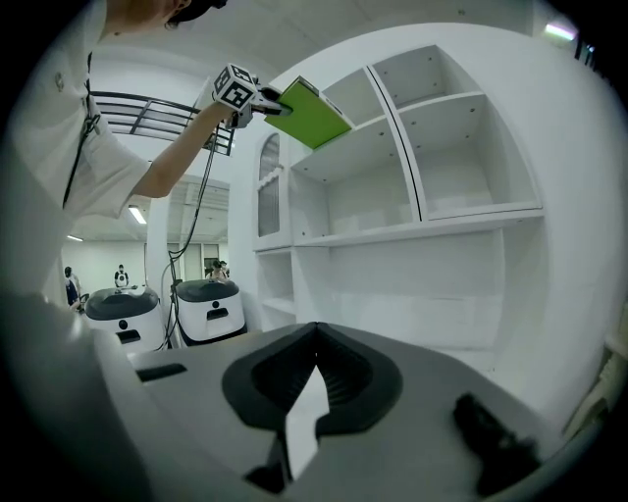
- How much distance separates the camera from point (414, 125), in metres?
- 0.312 metres
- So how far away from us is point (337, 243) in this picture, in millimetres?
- 549 millimetres
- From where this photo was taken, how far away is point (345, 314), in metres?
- 0.667 metres
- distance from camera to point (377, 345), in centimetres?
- 7.1 centimetres
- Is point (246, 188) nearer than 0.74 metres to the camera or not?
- no
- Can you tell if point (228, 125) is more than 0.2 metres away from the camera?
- yes
